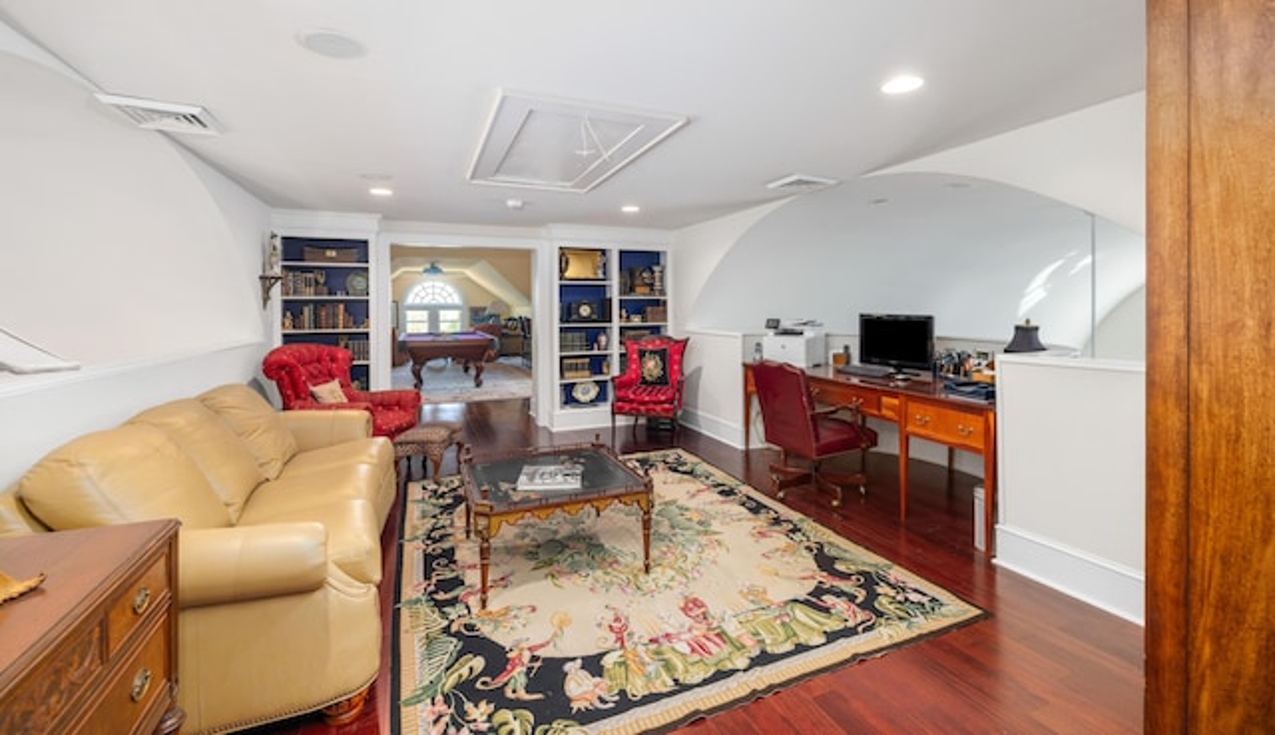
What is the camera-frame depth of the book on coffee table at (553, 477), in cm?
283.0
